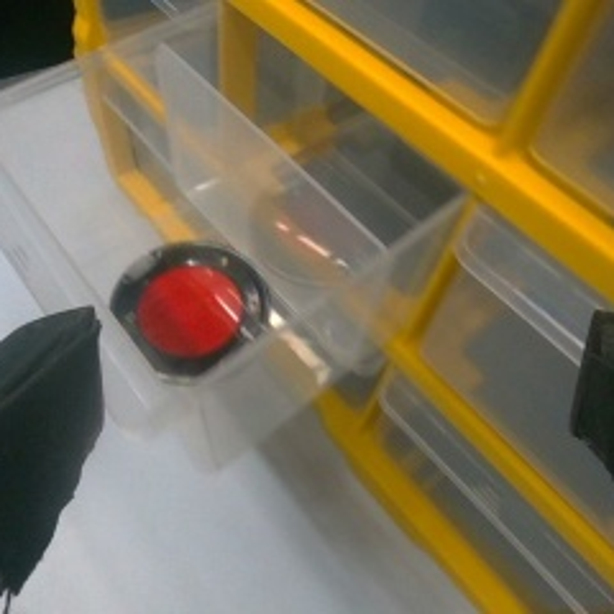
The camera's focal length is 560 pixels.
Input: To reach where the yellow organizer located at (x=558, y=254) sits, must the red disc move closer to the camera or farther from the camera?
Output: closer
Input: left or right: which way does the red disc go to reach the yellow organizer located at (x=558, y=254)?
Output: right
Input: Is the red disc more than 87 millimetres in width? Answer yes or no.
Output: No.
